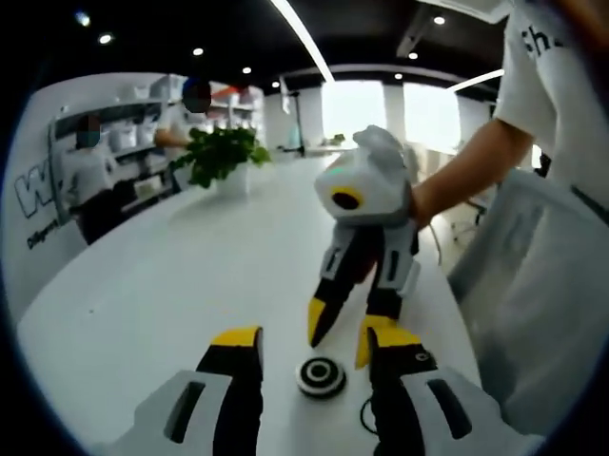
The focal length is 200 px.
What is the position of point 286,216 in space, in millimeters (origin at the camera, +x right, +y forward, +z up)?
(-61, 510, 44)

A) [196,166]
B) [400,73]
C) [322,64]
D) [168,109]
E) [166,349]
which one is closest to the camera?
[166,349]

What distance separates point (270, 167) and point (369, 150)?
4.502 feet

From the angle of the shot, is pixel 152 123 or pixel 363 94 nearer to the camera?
pixel 152 123

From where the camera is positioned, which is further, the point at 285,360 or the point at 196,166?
the point at 196,166

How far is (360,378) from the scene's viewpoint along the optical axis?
0.144m

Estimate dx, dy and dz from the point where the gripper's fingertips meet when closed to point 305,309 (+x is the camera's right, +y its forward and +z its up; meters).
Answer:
(-0.009, 0.115, -0.032)

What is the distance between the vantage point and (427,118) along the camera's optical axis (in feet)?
12.764

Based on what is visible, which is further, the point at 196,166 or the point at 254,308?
the point at 196,166

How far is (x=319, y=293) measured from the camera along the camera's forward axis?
0.191m

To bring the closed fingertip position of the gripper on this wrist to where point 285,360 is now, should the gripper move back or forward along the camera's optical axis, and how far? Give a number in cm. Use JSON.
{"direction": "forward", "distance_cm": 5.3}

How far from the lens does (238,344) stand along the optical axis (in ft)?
0.269

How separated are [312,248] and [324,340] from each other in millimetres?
189

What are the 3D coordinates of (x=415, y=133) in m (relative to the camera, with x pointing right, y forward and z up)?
(2.627, 4.163, 2.523)

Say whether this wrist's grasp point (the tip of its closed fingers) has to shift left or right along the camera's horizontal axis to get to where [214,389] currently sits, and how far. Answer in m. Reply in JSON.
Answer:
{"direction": "left", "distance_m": 0.036}

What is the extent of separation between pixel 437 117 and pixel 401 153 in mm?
5622

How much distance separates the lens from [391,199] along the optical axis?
15.0cm

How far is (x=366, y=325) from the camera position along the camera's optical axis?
147 mm

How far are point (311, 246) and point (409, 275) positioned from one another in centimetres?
23.2

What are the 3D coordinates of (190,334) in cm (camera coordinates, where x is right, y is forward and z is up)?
(-14.6, 19.2, -12.3)

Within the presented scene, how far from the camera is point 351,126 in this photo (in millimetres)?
4483

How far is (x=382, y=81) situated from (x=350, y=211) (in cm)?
553.7

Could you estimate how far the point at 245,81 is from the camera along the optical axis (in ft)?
11.211

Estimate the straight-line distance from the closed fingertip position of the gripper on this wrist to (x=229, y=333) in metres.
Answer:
0.053

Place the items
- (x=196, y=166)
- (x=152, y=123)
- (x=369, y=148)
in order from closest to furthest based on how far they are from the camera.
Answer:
(x=369, y=148) < (x=196, y=166) < (x=152, y=123)

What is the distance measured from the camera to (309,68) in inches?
132.86

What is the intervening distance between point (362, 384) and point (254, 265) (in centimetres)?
24.3
